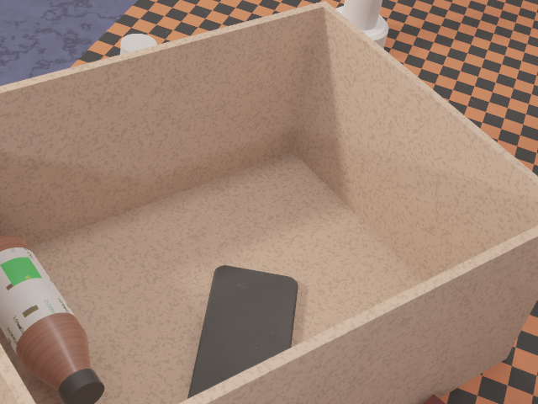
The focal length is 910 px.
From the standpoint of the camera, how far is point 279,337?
72.6 cm

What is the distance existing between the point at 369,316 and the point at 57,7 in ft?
7.012

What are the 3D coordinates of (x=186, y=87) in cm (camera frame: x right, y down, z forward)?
(-6.9, -9.6, 75.7)

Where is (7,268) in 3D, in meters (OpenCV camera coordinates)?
(-0.197, 0.050, 0.685)

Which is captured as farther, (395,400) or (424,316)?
(395,400)

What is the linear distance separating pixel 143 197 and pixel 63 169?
100mm

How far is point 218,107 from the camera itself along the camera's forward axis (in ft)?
2.618

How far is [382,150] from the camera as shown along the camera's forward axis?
2.598 feet

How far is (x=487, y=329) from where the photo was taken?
2.236ft

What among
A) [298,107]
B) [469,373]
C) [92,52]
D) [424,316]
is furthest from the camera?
[92,52]

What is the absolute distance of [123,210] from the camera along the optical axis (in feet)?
2.664

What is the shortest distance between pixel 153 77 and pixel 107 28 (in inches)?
70.78

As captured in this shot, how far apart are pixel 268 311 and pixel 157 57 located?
22.3 cm

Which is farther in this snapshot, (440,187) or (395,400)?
(440,187)

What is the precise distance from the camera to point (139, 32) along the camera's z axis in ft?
3.382

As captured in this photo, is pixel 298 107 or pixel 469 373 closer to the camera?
pixel 469 373

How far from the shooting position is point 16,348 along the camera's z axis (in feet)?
2.163

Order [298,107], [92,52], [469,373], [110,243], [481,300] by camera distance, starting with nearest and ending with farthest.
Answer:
[481,300] → [469,373] → [110,243] → [298,107] → [92,52]

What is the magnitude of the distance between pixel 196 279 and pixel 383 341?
0.236 m

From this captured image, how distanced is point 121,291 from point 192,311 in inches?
2.39

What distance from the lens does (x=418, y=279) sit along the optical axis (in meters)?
0.805

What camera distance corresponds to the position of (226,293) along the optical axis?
0.752 m

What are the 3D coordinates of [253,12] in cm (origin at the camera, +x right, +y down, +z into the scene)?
(-1.9, -22.8, 109.6)
